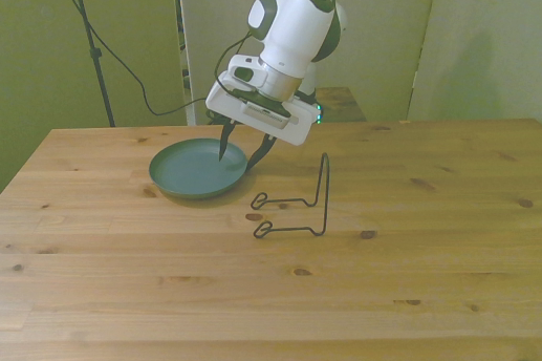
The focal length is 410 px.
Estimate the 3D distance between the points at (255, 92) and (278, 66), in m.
0.071
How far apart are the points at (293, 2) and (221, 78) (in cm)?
17.1
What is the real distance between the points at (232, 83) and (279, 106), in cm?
9.6
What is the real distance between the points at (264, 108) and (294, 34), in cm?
14.9
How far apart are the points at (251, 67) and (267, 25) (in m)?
0.076
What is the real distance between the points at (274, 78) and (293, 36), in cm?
7.5
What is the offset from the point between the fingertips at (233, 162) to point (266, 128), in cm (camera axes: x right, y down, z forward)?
6.3, -6.3, -6.4
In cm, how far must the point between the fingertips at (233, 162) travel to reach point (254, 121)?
11.1
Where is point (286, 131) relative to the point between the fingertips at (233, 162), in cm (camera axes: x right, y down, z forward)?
10.0, -5.8, -6.5
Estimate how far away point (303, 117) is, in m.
0.736
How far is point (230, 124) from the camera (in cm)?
76.5
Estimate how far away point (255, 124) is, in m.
0.752
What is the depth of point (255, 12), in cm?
71.9
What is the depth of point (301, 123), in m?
0.743
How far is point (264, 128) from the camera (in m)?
0.755
